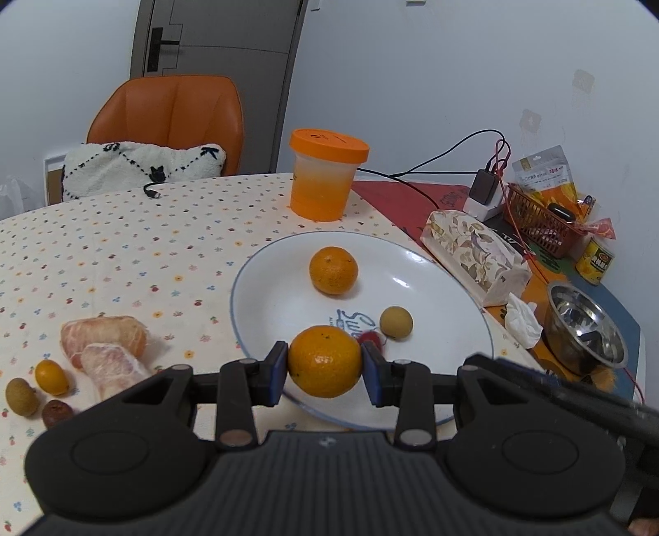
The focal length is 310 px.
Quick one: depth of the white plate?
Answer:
242 mm
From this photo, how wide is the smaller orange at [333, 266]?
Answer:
42 mm
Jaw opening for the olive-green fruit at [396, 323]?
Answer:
27 mm
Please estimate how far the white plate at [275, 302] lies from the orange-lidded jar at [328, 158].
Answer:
189 mm
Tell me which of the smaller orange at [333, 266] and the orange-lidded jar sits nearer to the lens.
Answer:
the smaller orange
